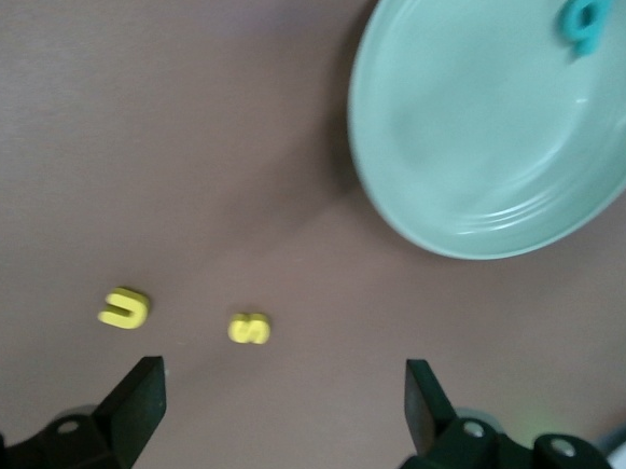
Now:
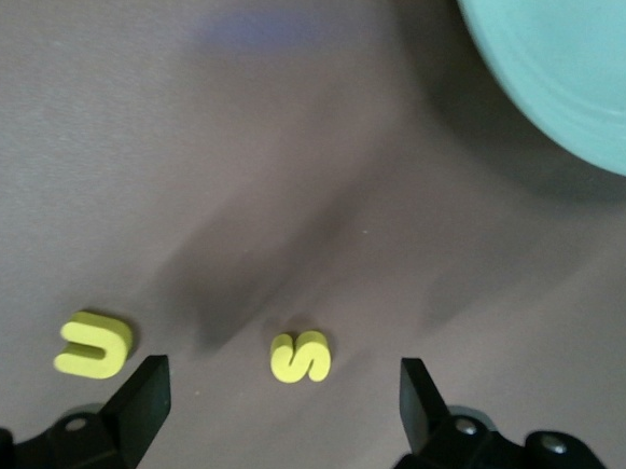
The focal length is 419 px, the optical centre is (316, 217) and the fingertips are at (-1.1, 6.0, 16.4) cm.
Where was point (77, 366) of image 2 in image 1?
[113, 319]
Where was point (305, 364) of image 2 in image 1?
[252, 334]
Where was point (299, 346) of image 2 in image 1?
[249, 322]
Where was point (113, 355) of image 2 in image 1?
[137, 315]
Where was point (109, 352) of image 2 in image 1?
[134, 312]
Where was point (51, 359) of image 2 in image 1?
[97, 313]
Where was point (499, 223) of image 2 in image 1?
[377, 263]
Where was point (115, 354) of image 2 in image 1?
[138, 314]
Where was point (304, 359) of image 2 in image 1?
[252, 330]
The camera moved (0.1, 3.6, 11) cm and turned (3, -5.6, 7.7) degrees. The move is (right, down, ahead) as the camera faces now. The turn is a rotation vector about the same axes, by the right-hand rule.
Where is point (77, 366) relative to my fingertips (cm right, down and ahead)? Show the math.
Match in image 1: (113, 319)
Lens distortion: small
Corrected for the turn = (113, 319) rotated by (-3, 5.6, -7.7) degrees = (175, 361)
Parallax in x = 175 - 77 = 98 px
Pixels from centre = 175 - 316 = -141 px
Depth = (focal length * move right - pixels from centre * move ahead) / parallax = (419 * 0.1 - (-141) * 11) / 98 = (41.9 - (-1551)) / 98 = 1592.9 / 98 = 16.3 cm
Right of the camera: about -9.5 cm
Down from the camera: about 5.8 cm
Offset = (right, down, depth) - fingertips = (-9.5, 5.8, 16.3) - (-1.1, 6.0, 16.4) = (-8.4, -0.2, -0.1) cm
Between the fingers? no
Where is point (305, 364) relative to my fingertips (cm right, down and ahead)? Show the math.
Match in image 1: (252, 334)
Lens distortion: small
Corrected for the turn = (252, 334) rotated by (-3, 5.6, -7.7) degrees = (310, 362)
Parallax in x = 310 - 305 = 5 px, too small to triangulate
Depth by eye: about 17.1 cm
Right of the camera = (x - centre x) * depth / focal length = (305 - 316) * 17.1 / 419 = -0.4 cm
Down from the camera = (y - centre y) * depth / focal length = (364 - 217) * 17.1 / 419 = 6.0 cm
Offset = (right, down, depth) - fingertips = (-0.4, 6.0, 17.1) - (-1.1, 6.0, 16.4) = (0.7, 0.0, 0.7) cm
Between the fingers? maybe
